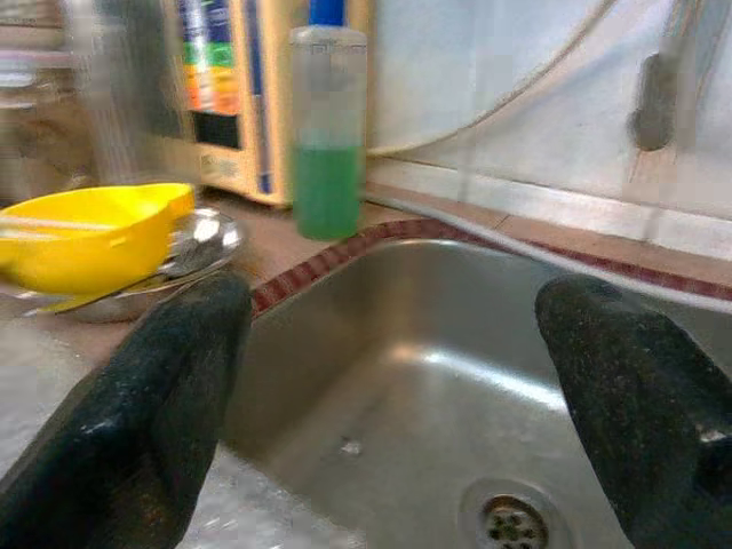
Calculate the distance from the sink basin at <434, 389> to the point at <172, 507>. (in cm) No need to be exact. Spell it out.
Forty-two centimetres
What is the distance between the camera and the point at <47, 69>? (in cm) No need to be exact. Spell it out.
Thirty-nine centimetres
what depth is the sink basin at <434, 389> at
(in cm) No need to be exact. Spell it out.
Forty-six centimetres
